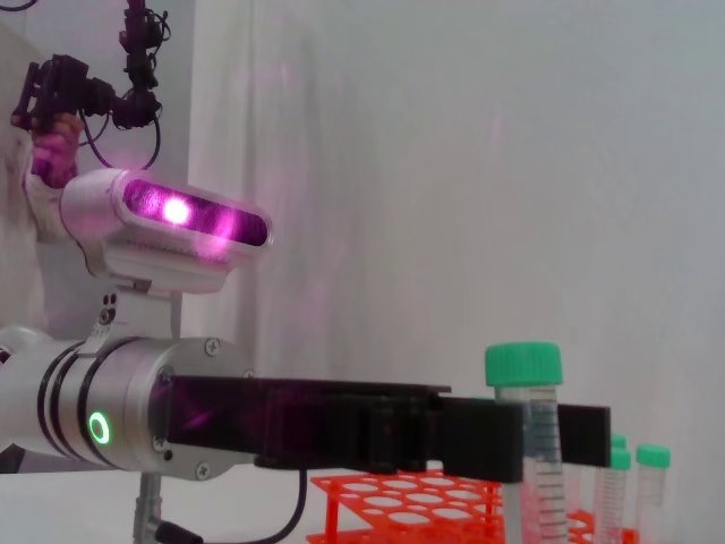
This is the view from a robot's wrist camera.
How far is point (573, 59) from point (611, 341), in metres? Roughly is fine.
Approx. 0.32m.
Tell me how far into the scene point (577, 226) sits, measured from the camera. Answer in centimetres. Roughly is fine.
Approx. 73cm.
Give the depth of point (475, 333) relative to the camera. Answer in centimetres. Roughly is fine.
Approx. 83cm.
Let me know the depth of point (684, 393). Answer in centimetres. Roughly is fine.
Approx. 59cm.
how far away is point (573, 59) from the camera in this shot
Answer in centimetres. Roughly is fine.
Approx. 76cm.
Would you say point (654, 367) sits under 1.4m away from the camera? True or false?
True.
